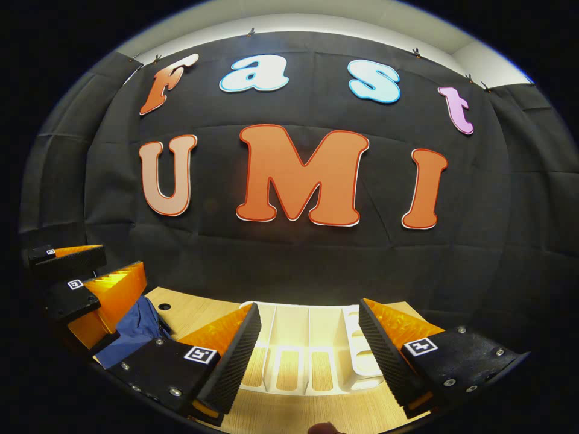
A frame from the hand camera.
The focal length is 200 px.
Seen from the camera, pixel [404, 347] lies at a depth of 6.0 centimeters.
The actual distance between pixel [199, 260] and pixel [136, 237] is close to 35.1 centimeters.
The distance between the camera and pixel [446, 232] comes out to 57.9 centimeters.
From the viewpoint of this photo, pixel [136, 237] is 63.8 centimeters away.
The distance from the camera to pixel [199, 260] is 63.4 centimeters.
Along the camera's viewing axis, pixel [295, 287] is 63.5 centimeters out.
The straight-line distance between pixel [404, 347] and pixel [295, 287] is 61.1 centimeters.
Pixel [242, 113] appears at a camera distance of 52.8 centimeters.
